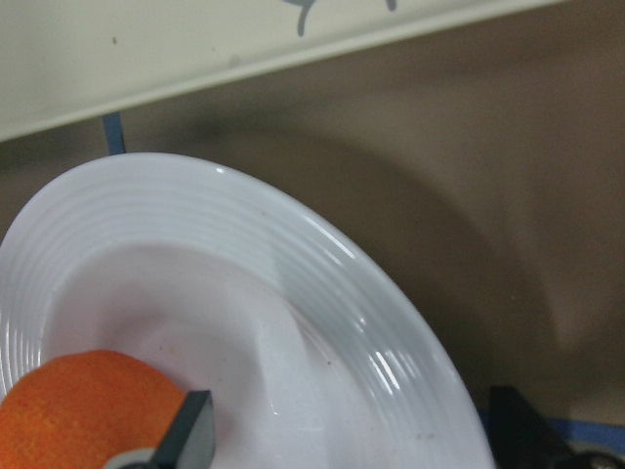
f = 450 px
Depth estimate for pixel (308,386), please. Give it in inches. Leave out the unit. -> 6.5
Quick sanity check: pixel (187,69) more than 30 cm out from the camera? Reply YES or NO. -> NO
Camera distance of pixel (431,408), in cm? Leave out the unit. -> 12.3
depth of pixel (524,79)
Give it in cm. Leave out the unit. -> 12.0
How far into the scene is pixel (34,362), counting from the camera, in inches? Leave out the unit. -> 7.9
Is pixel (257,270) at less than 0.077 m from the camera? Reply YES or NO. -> NO
